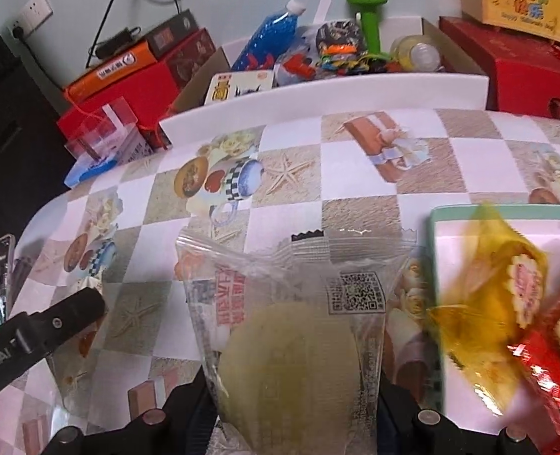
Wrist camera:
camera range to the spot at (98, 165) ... 44.3 centimetres
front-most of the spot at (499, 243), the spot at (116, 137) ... The spot at (499, 243)
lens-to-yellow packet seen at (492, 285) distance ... 12.4 centimetres
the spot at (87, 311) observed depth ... 13.2 centimetres
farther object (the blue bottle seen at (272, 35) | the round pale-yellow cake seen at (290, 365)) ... The blue bottle
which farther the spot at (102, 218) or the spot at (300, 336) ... The spot at (102, 218)
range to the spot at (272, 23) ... 45.7 centimetres
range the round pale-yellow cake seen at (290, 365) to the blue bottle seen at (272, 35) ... 55.4 centimetres
